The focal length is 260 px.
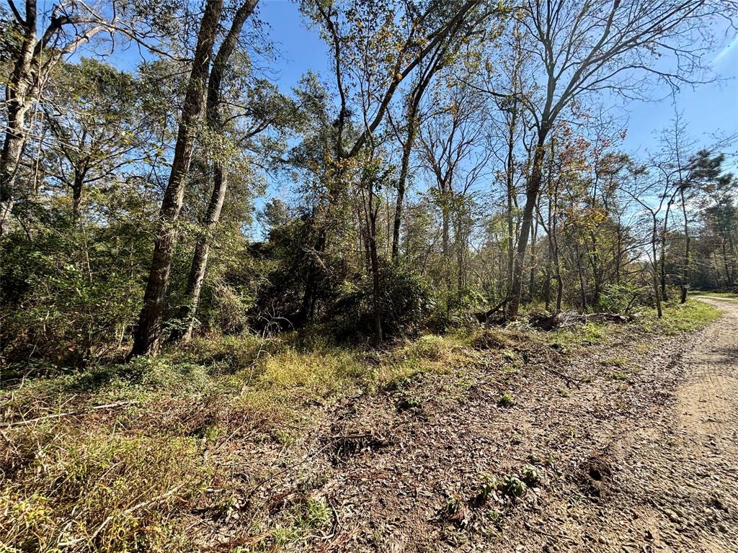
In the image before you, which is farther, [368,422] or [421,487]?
[368,422]

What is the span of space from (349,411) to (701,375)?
6.72 meters

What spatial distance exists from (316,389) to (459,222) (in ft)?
24.6

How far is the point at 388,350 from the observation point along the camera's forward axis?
679cm

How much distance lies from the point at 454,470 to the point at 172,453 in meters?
2.90

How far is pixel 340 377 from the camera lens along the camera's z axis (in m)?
5.18

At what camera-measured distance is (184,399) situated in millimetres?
3891

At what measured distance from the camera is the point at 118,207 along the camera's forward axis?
4.85m

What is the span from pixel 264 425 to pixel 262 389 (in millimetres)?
1145

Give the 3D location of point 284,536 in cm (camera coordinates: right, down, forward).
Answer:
(-68, 209, 206)

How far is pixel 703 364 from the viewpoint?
5.44m

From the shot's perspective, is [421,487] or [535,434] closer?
[421,487]

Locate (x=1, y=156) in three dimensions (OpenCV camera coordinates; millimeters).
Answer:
(-6468, -2114, 4512)

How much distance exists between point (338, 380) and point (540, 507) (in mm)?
3462

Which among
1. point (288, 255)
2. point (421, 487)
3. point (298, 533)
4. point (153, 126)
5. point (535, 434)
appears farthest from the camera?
point (288, 255)

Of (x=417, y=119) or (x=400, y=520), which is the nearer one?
(x=400, y=520)

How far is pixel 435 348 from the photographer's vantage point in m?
6.33

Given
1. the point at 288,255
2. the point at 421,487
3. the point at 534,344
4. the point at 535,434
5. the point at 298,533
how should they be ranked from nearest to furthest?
1. the point at 298,533
2. the point at 421,487
3. the point at 535,434
4. the point at 534,344
5. the point at 288,255

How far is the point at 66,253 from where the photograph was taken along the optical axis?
4598 mm

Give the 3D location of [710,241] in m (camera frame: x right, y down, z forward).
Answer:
(34.82, -3.57, 26.14)

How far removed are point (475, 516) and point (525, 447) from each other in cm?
126

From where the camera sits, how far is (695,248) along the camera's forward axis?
25031 millimetres

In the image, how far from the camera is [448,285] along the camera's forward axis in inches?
403
